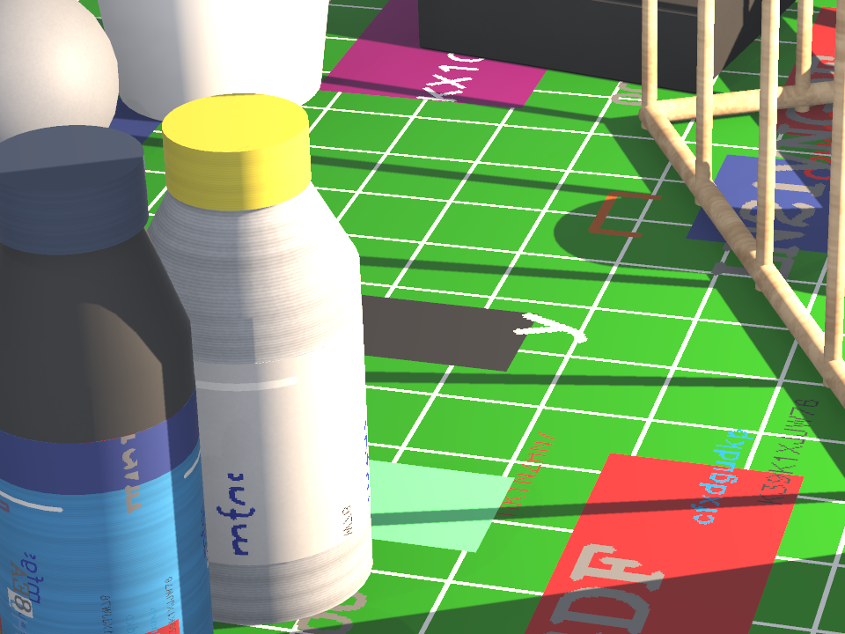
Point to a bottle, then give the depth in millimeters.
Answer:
(268,357), 610 millimeters

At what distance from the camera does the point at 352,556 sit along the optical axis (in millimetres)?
644

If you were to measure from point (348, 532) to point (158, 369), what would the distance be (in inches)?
3.54

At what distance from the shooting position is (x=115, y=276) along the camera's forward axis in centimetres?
55.8

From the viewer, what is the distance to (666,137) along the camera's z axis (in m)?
0.841

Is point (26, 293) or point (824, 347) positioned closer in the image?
point (26, 293)

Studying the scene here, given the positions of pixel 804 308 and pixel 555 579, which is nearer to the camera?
pixel 555 579

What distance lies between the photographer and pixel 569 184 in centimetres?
83.2

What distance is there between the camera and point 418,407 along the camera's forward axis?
722 millimetres

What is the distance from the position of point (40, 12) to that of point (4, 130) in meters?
0.034

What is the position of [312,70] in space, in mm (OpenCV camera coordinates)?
(-33, -73, 886)

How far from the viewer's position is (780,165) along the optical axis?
2.753 ft

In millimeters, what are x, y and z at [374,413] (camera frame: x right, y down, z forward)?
(-12, 23, 720)

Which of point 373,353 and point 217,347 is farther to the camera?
point 373,353

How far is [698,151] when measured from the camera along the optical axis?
81.0 centimetres

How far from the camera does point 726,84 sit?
0.892 m

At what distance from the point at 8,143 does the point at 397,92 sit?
336 millimetres

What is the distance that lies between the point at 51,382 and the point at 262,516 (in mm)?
82
